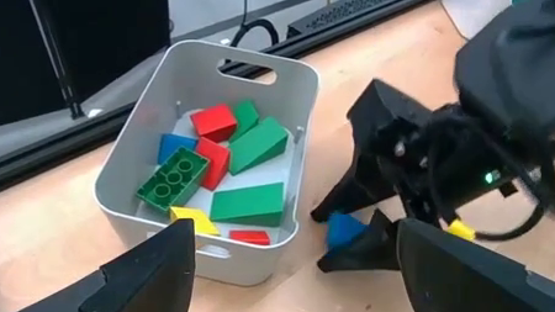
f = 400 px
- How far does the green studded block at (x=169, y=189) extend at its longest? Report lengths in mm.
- 64 mm.
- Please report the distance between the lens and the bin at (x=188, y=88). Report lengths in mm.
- 399 mm.
